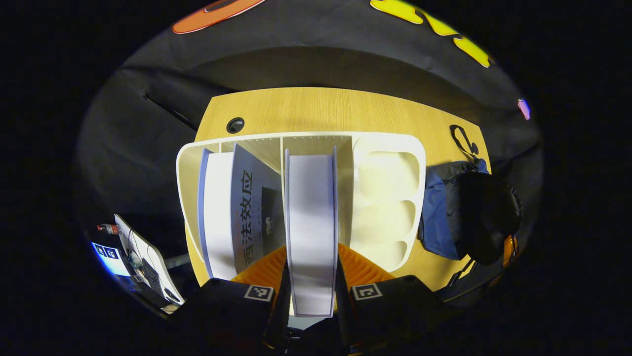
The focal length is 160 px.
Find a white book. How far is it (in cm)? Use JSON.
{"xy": [310, 188], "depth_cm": 11.4}
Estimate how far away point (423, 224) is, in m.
0.32
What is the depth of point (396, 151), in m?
0.17
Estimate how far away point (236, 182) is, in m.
0.11
